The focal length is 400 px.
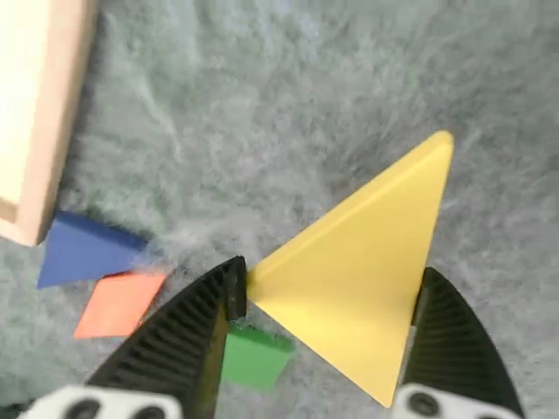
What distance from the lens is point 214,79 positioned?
0.14 metres

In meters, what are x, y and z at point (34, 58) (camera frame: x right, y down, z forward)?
(-0.086, -0.052, 0.142)

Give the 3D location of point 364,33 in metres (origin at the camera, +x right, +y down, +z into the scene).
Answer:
(0.029, -0.056, 0.130)

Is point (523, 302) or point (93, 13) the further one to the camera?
point (523, 302)

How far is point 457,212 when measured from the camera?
16.2cm

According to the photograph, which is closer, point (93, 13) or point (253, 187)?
point (93, 13)

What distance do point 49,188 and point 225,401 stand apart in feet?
0.53

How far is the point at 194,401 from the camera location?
7.7 cm

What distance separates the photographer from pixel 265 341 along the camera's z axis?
20.3 cm

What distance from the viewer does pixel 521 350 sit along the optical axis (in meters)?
0.20

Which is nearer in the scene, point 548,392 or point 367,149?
point 367,149

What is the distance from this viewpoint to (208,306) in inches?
4.08

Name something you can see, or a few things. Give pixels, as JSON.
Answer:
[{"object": "yellow triangle", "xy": [367, 263]}]

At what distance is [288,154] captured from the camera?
0.507ft

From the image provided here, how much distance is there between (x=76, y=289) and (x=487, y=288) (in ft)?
0.65

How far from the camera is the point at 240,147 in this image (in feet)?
0.51

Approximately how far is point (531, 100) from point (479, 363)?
0.319 feet

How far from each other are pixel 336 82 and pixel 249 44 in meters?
0.03
